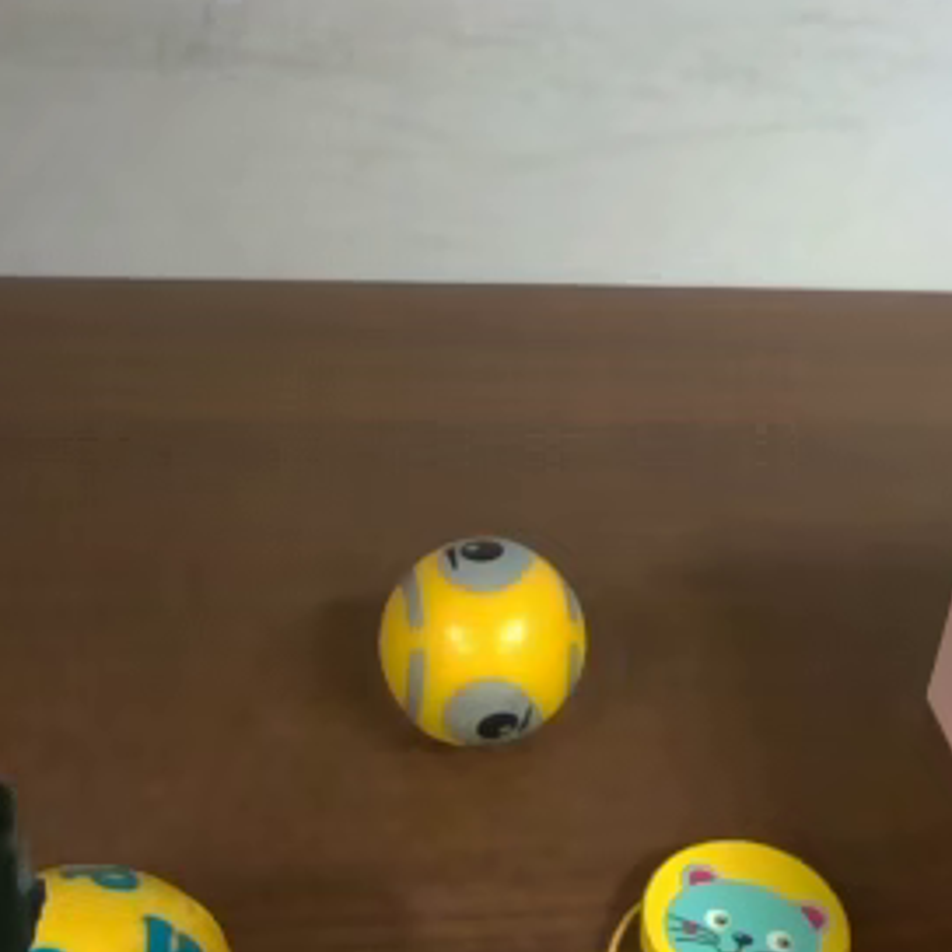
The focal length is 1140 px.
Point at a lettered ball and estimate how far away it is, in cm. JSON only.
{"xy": [481, 638], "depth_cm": 30.5}
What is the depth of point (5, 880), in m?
0.092
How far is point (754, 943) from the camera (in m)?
0.267
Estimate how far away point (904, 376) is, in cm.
55.1
